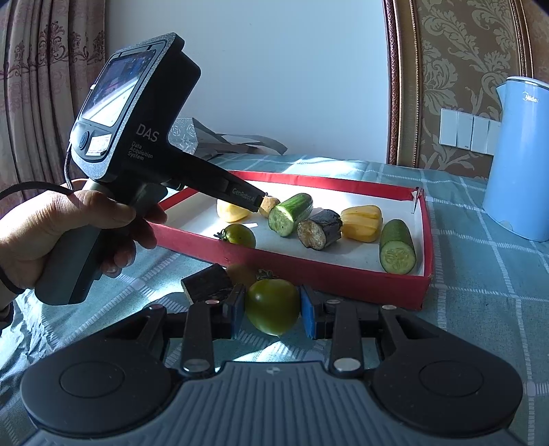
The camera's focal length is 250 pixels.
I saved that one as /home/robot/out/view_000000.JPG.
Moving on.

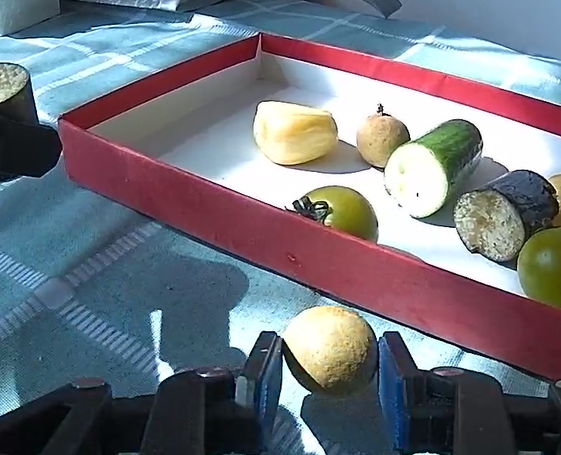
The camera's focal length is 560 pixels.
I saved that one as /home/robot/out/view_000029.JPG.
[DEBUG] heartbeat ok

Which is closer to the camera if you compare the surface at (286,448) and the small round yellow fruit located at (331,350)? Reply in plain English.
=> I'd say the small round yellow fruit located at (331,350).
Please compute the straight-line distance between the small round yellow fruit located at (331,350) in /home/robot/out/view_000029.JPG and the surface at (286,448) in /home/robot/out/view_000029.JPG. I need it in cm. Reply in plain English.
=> Somewhere around 4.6 cm.
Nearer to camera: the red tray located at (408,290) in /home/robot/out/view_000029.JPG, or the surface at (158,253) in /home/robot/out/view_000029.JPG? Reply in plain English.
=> The closer one is the red tray located at (408,290) in /home/robot/out/view_000029.JPG.
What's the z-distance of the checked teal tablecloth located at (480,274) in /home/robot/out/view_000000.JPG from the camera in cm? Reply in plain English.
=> It's 19.5 cm away.
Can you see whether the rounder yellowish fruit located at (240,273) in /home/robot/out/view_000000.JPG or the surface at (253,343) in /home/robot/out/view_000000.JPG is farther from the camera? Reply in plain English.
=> That's the rounder yellowish fruit located at (240,273) in /home/robot/out/view_000000.JPG.
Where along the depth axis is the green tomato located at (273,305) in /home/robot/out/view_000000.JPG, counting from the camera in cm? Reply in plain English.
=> Estimated at 12.5 cm.
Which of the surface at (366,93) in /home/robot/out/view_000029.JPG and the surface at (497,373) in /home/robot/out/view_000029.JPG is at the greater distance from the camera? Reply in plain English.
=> Looks like the surface at (366,93) in /home/robot/out/view_000029.JPG.
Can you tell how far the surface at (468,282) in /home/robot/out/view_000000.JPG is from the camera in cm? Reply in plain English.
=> It's about 19.0 cm away.
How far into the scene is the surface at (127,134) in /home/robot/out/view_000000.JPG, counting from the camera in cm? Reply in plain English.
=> It's about 11.7 cm away.
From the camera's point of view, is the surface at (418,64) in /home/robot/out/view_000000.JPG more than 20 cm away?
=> yep
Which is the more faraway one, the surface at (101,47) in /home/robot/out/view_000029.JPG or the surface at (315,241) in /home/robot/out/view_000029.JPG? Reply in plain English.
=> The surface at (101,47) in /home/robot/out/view_000029.JPG sits farther back.
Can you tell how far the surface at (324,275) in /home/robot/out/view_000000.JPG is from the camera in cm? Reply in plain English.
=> Somewhere near 18.9 cm.
